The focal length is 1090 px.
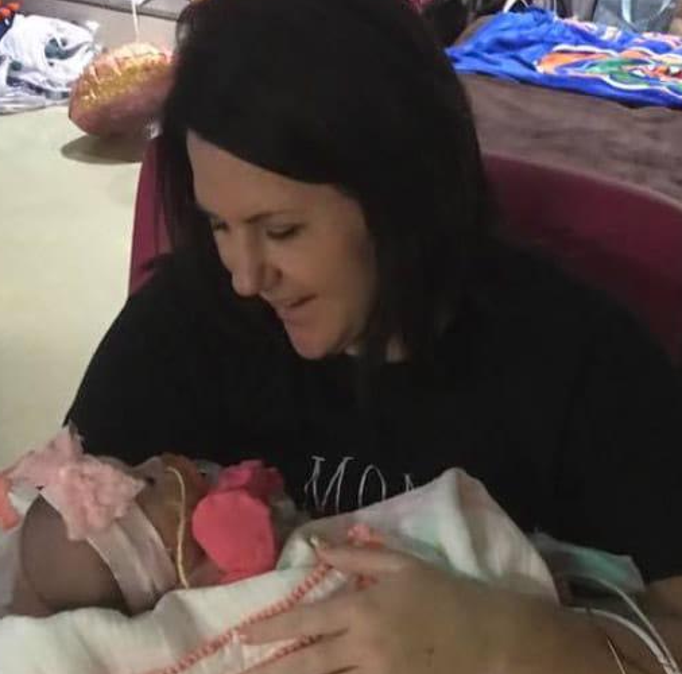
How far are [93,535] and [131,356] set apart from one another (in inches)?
9.6

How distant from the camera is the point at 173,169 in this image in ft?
3.63

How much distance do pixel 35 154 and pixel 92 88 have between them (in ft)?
0.94

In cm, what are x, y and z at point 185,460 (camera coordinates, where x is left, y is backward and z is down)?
(15, -101, 12)

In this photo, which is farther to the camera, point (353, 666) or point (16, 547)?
point (16, 547)

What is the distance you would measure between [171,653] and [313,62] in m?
0.49

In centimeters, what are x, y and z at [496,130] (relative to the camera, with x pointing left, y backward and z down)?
(-38, -271, -50)

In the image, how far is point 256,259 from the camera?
0.98 metres

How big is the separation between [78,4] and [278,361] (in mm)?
3591

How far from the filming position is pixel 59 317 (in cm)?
277

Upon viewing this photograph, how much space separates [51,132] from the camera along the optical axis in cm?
380

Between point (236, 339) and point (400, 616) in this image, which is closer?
point (400, 616)

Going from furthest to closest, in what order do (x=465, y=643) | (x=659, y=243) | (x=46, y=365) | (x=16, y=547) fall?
(x=46, y=365) > (x=659, y=243) > (x=16, y=547) > (x=465, y=643)

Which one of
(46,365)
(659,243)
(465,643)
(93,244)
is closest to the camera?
(465,643)

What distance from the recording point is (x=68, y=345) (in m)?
2.66

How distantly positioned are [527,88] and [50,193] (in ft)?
4.86

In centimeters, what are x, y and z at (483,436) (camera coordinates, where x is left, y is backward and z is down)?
(-14, -103, 9)

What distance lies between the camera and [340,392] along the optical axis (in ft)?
3.53

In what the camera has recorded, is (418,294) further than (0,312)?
No

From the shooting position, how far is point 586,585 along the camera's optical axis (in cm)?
99

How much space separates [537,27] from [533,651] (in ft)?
9.39

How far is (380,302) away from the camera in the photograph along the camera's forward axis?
3.31 ft

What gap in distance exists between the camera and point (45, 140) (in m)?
3.74
